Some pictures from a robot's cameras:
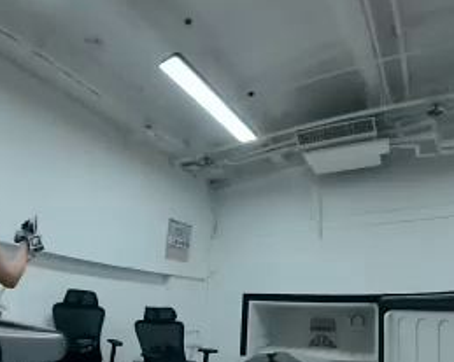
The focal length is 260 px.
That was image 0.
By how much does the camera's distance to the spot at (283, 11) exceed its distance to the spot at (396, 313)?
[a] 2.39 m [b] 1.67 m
b
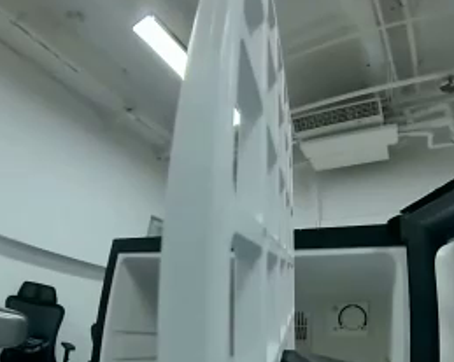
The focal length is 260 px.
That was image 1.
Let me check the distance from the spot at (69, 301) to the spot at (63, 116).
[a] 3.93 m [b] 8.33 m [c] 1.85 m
c
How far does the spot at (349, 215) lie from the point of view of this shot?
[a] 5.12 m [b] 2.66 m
b
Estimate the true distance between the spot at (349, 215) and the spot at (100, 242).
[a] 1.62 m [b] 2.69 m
b
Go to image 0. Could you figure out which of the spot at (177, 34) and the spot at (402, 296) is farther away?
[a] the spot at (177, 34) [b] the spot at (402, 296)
a
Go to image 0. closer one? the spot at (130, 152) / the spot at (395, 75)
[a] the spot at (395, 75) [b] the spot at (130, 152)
a
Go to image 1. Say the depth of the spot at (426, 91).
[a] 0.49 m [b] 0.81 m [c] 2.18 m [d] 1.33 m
c
